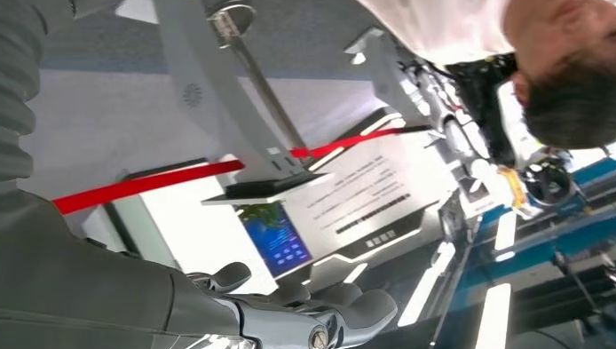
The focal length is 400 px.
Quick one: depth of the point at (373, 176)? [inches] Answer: 318.8 inches.
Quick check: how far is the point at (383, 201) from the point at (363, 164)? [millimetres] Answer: 851 millimetres.
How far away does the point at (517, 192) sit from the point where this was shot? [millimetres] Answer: 1930 millimetres.
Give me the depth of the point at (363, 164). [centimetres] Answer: 816.8 centimetres.
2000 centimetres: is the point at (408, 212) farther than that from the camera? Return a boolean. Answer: False
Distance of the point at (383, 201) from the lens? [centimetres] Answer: 806.7 centimetres.
